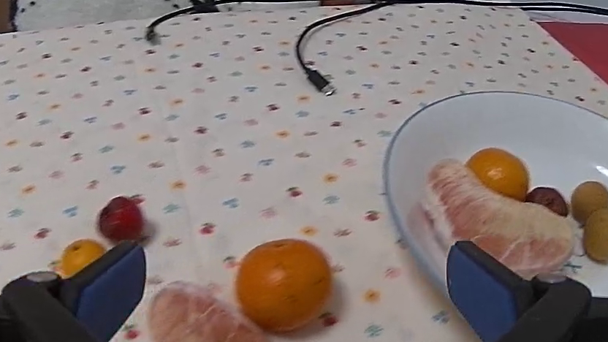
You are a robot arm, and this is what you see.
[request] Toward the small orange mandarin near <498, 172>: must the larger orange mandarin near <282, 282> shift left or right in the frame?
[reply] Right
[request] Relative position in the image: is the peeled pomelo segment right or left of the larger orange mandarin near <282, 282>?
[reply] Right
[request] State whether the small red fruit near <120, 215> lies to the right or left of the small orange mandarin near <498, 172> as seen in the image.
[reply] Left
